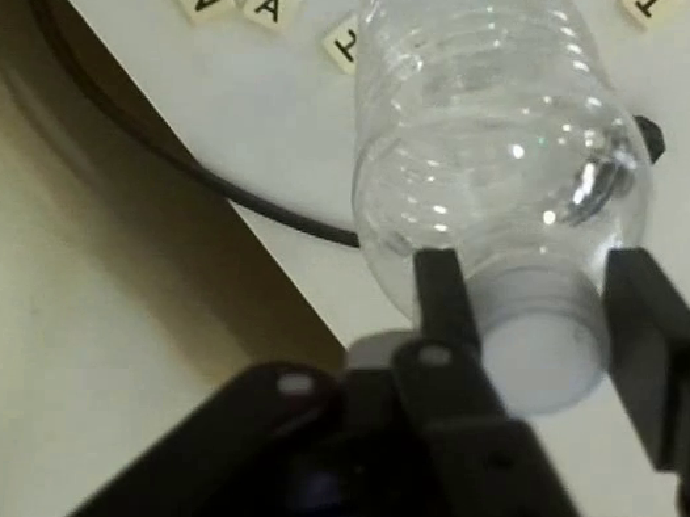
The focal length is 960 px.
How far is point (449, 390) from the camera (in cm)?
11.9
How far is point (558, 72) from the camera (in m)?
0.200
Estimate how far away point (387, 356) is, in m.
0.141
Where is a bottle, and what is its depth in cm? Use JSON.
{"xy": [501, 172], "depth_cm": 18.6}
